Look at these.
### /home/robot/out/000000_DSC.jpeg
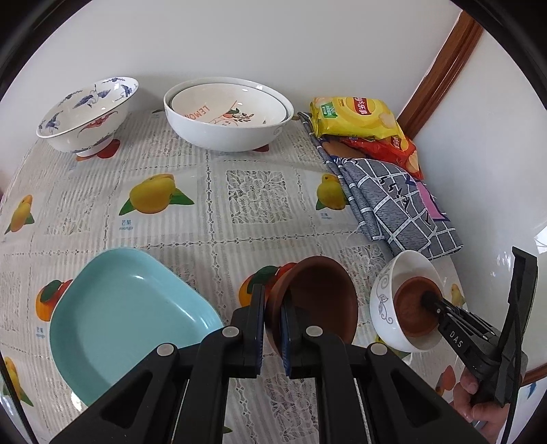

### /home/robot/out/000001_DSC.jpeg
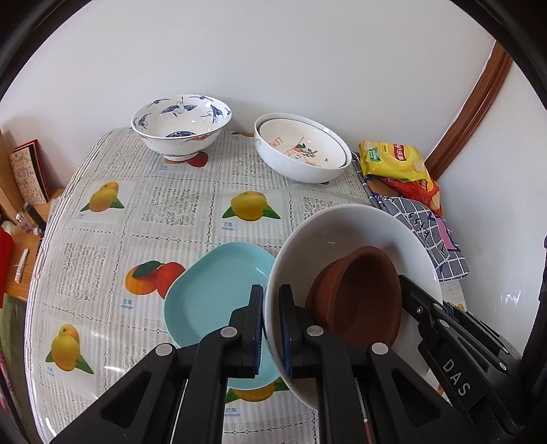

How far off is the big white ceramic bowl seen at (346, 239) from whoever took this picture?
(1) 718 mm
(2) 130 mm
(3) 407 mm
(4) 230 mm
(2)
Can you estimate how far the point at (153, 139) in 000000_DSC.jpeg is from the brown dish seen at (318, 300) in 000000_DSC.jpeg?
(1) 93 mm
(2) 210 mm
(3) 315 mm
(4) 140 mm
(3)
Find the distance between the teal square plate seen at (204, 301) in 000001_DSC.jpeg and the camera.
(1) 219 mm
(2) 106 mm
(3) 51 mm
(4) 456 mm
(1)
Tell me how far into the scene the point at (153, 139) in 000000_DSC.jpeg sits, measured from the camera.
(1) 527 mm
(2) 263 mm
(2)
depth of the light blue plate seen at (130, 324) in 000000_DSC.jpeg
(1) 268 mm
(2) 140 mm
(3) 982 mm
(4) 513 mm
(2)
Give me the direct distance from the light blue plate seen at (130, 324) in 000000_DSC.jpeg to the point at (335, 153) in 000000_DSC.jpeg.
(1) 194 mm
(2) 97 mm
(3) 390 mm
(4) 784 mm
(3)
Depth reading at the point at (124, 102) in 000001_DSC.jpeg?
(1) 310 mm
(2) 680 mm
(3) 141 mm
(1)
